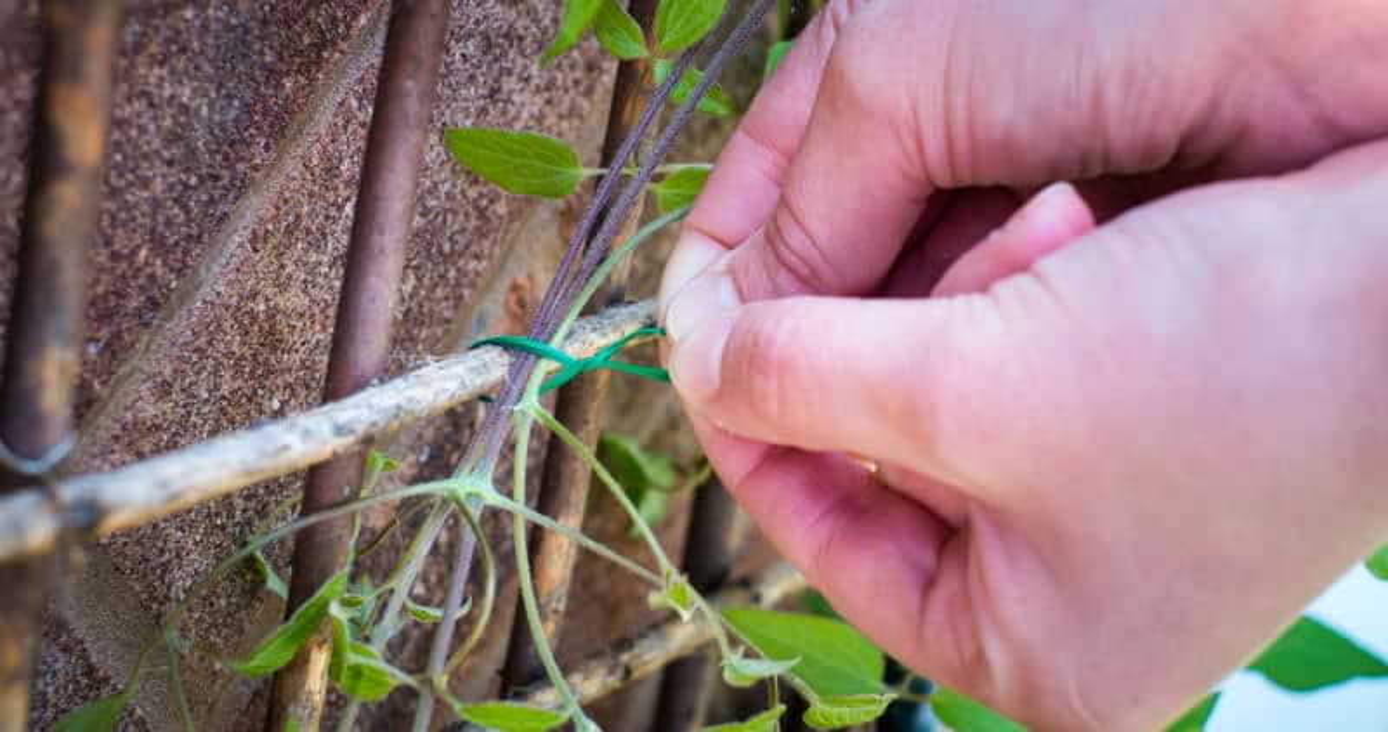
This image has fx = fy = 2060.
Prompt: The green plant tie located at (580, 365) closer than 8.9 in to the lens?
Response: No

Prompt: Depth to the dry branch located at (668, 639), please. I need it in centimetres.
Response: The camera is 36.4 cm from the dry branch located at (668, 639).

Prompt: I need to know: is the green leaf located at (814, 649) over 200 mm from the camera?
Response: Yes

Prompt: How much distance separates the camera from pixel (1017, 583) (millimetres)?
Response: 247 mm or so.

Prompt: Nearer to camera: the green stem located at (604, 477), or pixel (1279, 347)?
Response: Pixel (1279, 347) is in front.

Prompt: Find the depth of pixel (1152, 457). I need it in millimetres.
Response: It's 231 mm away.

